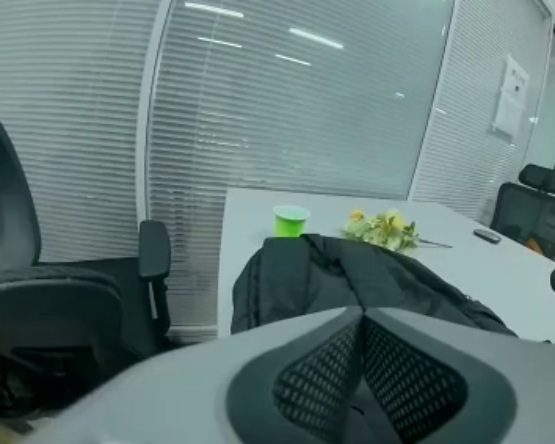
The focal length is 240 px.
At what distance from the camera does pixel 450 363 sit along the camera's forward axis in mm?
53

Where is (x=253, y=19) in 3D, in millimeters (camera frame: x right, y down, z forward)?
(-122, -627, 623)

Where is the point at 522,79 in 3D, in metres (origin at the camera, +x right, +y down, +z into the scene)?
(1.446, -0.890, 0.772)

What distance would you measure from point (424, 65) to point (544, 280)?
92.7 centimetres

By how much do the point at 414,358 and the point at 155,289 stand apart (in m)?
0.71

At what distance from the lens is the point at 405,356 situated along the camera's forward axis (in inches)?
2.87

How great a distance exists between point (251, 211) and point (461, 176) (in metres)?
1.10

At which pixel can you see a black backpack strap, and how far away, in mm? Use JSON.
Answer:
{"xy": [320, 278], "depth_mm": 349}

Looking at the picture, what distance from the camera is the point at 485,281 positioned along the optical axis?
15.27 inches

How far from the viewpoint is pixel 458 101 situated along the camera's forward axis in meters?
0.80

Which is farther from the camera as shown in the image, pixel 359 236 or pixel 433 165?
pixel 433 165

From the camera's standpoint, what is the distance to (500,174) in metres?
1.04

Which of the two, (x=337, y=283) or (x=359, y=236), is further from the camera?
(x=359, y=236)

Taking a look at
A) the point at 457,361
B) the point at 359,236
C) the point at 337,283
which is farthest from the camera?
the point at 359,236

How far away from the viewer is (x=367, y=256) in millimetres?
378

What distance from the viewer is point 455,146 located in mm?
901

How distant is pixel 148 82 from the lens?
65.3cm

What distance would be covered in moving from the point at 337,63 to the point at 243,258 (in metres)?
0.72
